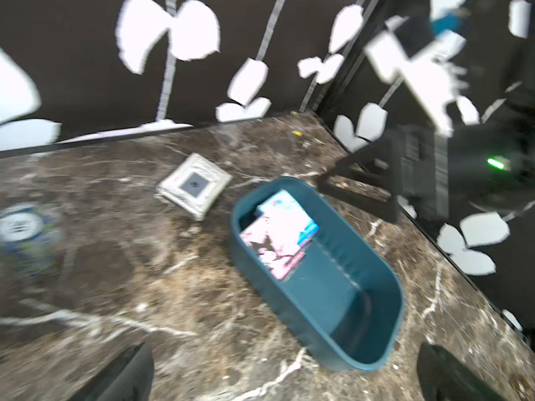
Question: What's the distance to the teal storage box at (x=337, y=300) from the camera position?
(a) 39.5 cm
(b) 152.3 cm
(c) 61.9 cm
(d) 97.1 cm
Answer: a

Question: What is the longest dimension of the teal storage box at (x=337, y=300)?
(a) 7.4 cm
(b) 45.2 cm
(c) 13.6 cm
(d) 24.8 cm
Answer: d

